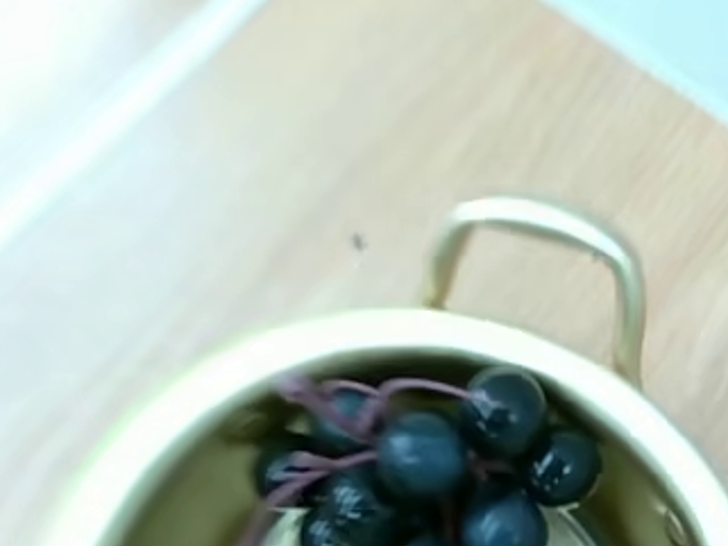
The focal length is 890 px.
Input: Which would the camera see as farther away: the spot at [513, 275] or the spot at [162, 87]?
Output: The spot at [162, 87]
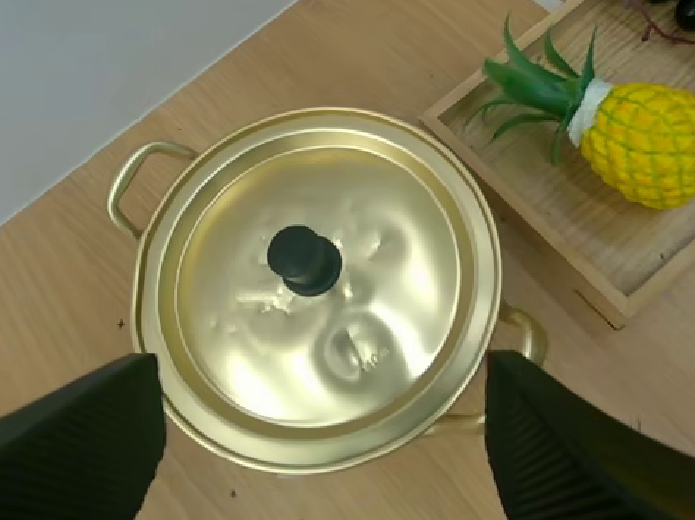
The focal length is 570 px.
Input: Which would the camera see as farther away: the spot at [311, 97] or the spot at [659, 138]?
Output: The spot at [311, 97]
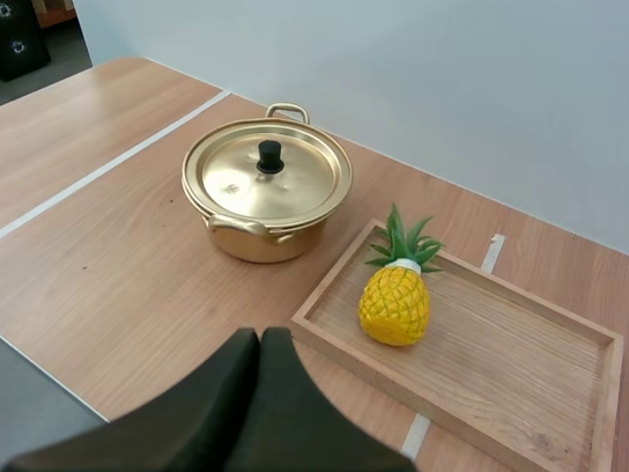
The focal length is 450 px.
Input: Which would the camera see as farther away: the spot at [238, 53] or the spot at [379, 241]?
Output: The spot at [238, 53]
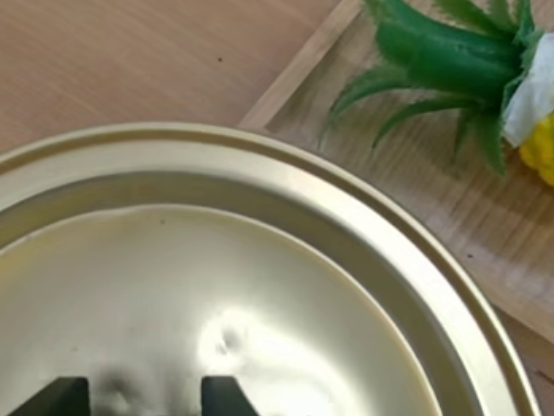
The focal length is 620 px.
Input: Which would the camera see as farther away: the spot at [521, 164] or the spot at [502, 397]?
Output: The spot at [521, 164]
